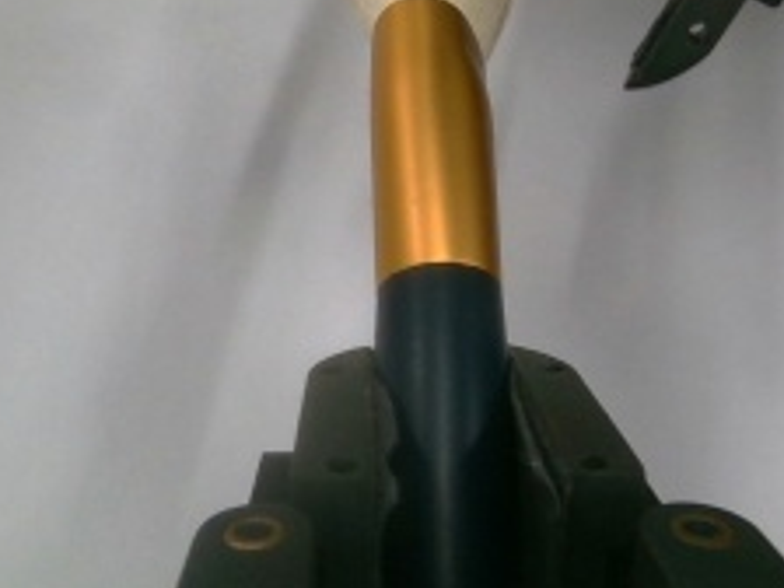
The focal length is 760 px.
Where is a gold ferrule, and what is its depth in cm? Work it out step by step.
Position in the image: (432, 120)
Edges: (375, 139), (490, 134)
Size in the image = √((490 − 375)² + (139 − 134)²) = 115 px
Real size ≈ 1.5 cm
Distance = focal length × real size / size in the image = 760 × 1.5 / 115 = 9.9 cm
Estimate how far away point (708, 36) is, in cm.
11.2
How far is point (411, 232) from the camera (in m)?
0.089
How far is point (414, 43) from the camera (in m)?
0.099
